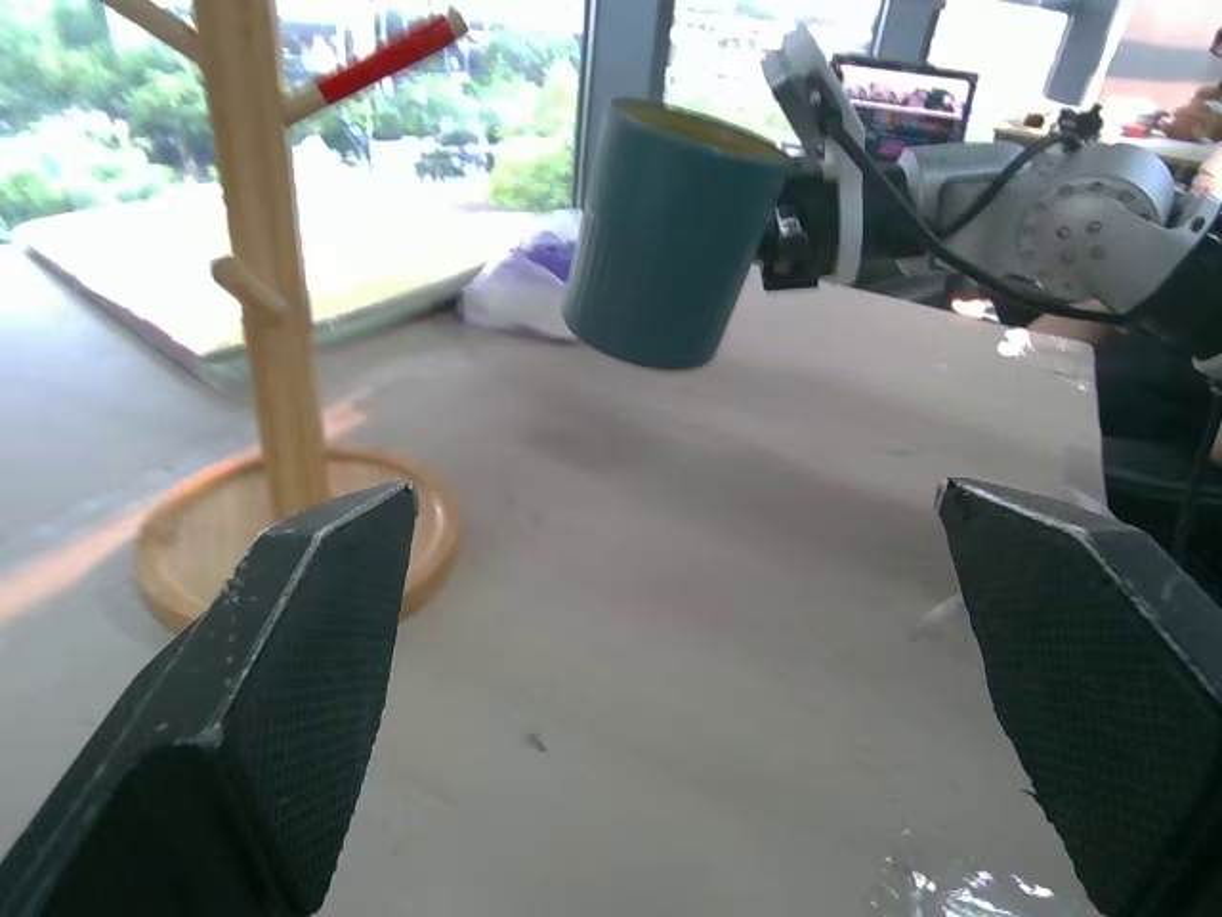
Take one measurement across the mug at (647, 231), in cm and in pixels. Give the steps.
Physical size ≈ 7.9 cm
Opposite edges: (585, 211), (748, 265)
Size in the image = √((748 - 585)² + (265 - 211)²) = 172 px
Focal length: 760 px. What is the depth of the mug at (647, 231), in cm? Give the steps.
Depth = focal length × physical size / size in the image = 760 × 7.9 / 172 = 34.9 cm
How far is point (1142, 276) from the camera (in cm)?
32.4
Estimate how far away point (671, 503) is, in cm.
35.8
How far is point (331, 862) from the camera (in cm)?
7.1
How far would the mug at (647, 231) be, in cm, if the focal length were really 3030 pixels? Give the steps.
Depth = focal length × physical size / size in the image = 3030 × 7.9 / 172 = 139.2 cm
